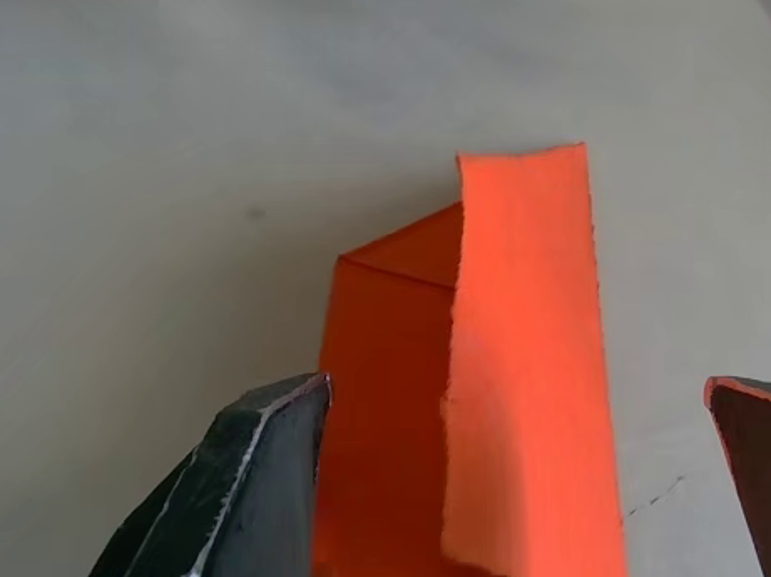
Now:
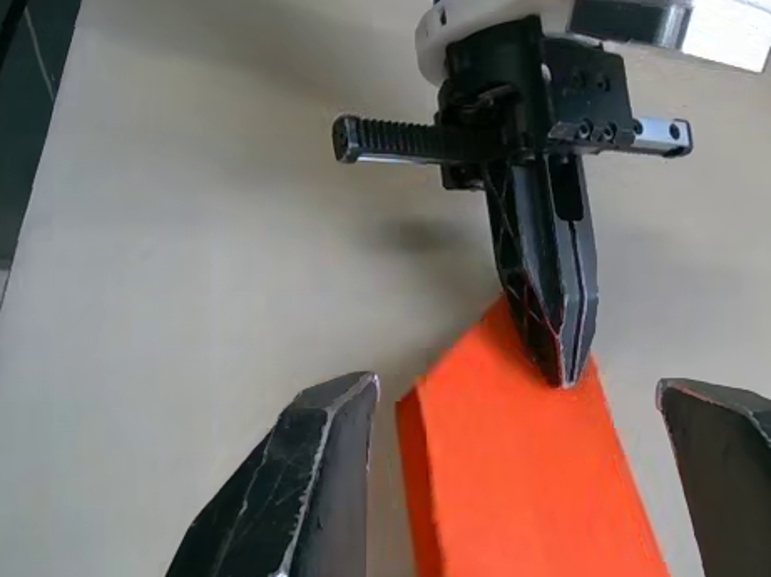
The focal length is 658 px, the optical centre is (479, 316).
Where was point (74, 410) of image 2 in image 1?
out of view
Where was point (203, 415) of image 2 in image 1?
out of view
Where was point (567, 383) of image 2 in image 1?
moved
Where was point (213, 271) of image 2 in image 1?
out of view
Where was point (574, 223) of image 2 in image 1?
moved
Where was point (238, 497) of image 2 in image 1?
on the gripper
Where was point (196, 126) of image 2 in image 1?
out of view
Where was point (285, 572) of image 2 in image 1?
on the gripper
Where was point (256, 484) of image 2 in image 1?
on the gripper
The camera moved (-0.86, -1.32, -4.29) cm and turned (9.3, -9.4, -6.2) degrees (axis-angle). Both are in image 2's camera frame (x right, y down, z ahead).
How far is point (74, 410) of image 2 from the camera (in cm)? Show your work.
In image 1: out of view, so can't triangulate
Depth by eye ≈ 15.7 cm
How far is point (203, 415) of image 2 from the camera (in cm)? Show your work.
In image 1: out of view, so can't triangulate
Depth by eye ≈ 16.8 cm
